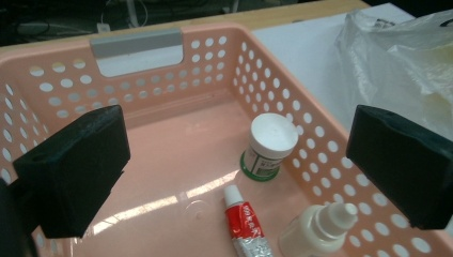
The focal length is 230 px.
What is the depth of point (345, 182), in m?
0.169
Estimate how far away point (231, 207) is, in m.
0.185
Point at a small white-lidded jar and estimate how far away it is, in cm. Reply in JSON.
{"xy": [274, 136], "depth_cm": 18.6}
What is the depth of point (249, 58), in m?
0.234
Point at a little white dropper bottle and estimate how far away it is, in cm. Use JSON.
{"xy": [312, 238], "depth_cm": 14.4}
